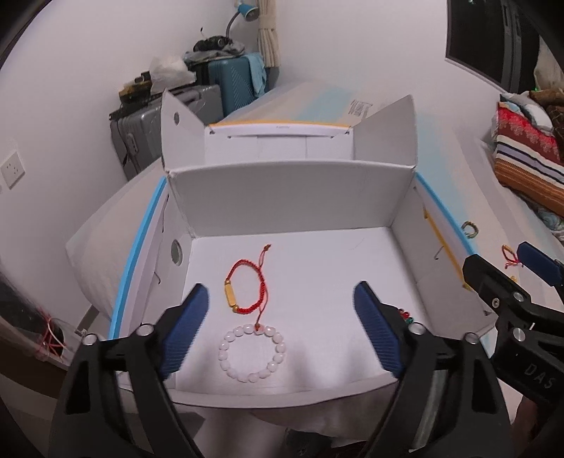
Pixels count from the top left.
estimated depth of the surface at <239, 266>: 28.2 cm.
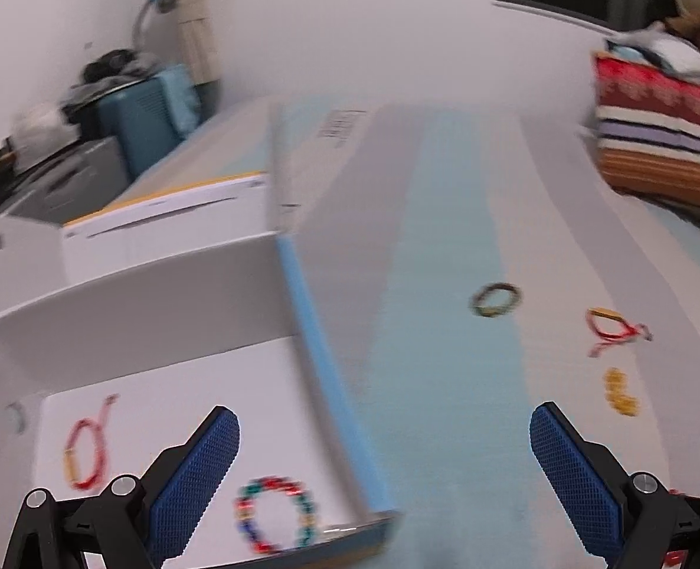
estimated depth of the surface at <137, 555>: 4.4 cm.
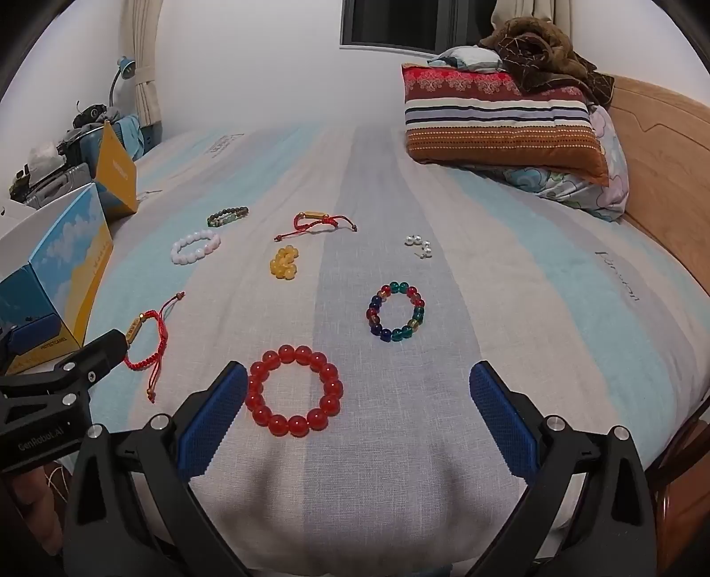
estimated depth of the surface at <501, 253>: 35.2 cm.
